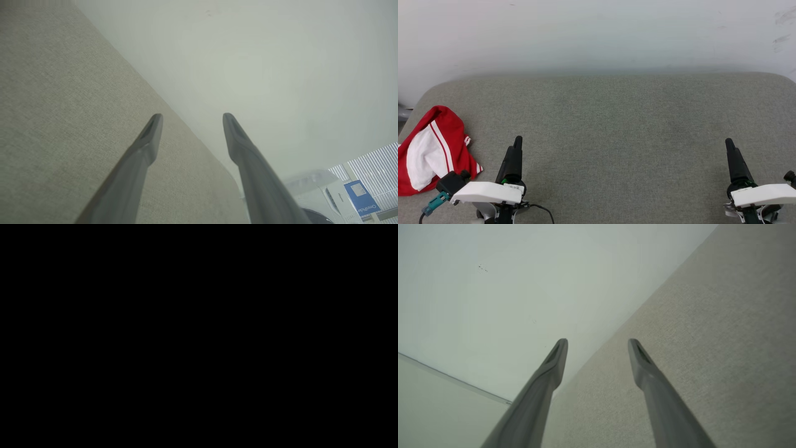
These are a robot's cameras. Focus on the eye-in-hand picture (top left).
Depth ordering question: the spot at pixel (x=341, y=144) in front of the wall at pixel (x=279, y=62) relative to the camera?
no
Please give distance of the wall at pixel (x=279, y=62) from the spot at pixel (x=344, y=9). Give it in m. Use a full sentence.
The Euclidean distance from the wall at pixel (x=279, y=62) to the spot at pixel (x=344, y=9) measures 0.28 m.
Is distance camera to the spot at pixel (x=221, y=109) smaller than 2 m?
yes
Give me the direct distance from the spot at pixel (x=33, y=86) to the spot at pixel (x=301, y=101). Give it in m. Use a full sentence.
The spot at pixel (x=33, y=86) and the spot at pixel (x=301, y=101) are 0.88 m apart.
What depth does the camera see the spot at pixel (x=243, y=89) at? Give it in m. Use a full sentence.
Looking through the camera, the spot at pixel (x=243, y=89) is about 0.65 m away.
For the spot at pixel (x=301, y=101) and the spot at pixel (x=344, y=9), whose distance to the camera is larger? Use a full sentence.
For the spot at pixel (x=301, y=101) versus the spot at pixel (x=344, y=9), the deeper object is the spot at pixel (x=301, y=101).
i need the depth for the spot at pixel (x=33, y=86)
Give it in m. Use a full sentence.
The z-distance from the camera to the spot at pixel (x=33, y=86) is 0.16 m.
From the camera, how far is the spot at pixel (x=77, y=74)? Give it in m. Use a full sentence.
By my estimate, the spot at pixel (x=77, y=74) is 0.23 m from the camera.
